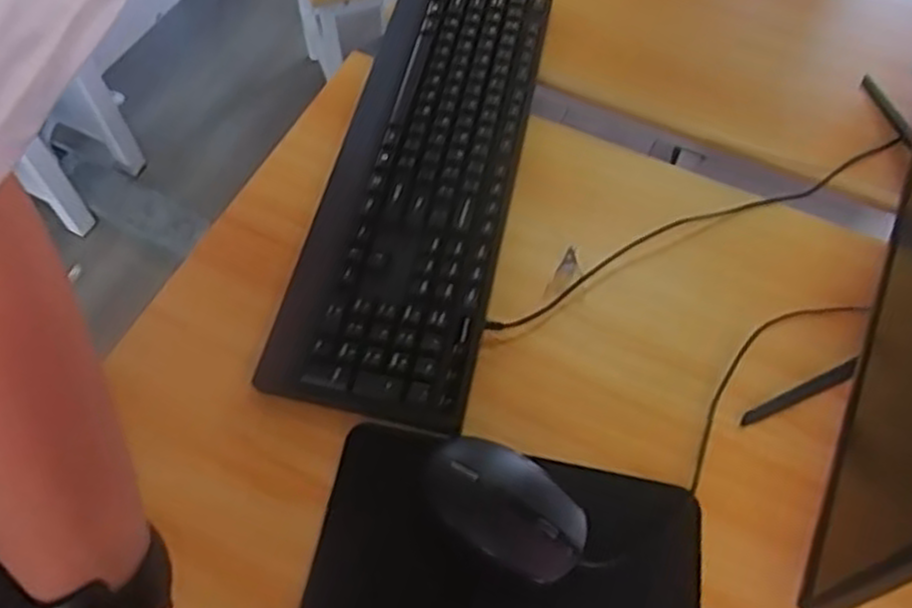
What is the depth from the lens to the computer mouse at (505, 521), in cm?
49.9
